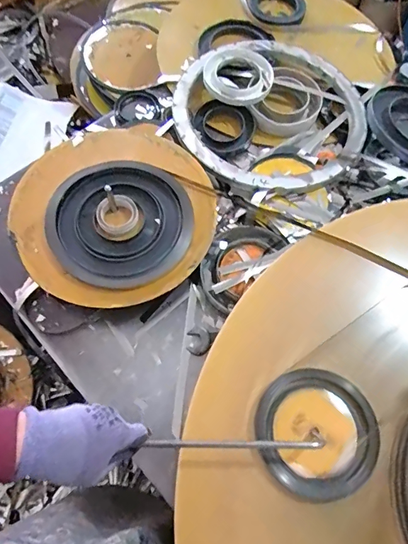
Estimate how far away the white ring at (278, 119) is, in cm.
71.7
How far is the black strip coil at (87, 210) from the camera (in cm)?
58.1
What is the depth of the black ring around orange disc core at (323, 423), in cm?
47.8
